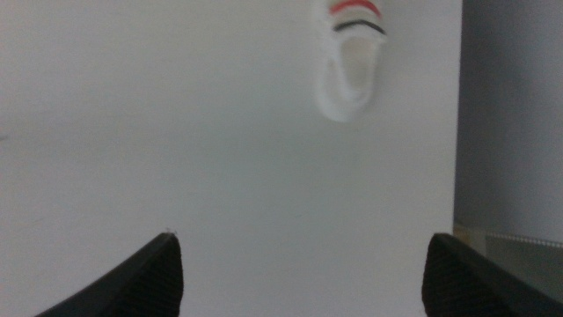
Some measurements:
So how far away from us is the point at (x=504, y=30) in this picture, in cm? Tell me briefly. 43.6 centimetres or so.
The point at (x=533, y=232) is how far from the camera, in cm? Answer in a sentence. That's 42.8 centimetres.
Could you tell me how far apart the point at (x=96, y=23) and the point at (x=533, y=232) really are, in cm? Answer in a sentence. I'd say 47.1 centimetres.
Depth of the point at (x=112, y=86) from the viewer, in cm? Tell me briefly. 30.8 centimetres, roughly.
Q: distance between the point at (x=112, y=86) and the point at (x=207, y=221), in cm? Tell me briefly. Looks like 12.7 centimetres.
